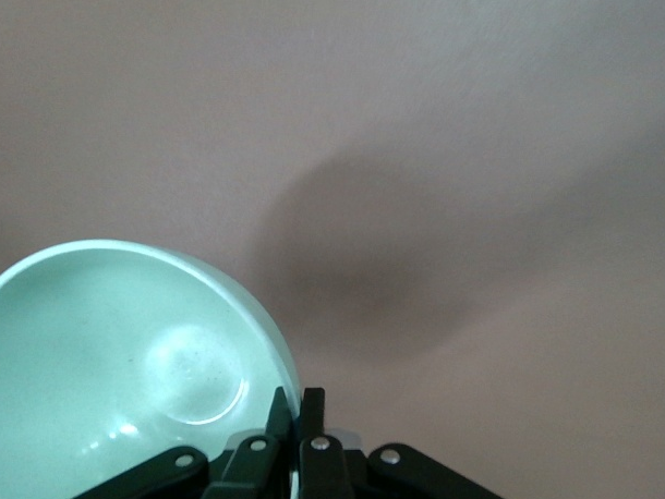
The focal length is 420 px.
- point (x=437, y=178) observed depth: 25.3 cm
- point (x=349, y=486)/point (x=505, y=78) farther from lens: Point (x=505, y=78)
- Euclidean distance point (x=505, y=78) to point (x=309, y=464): 22.4 cm
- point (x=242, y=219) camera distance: 27.4 cm
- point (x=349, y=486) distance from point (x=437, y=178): 19.6 cm
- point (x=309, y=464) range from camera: 10.5 cm
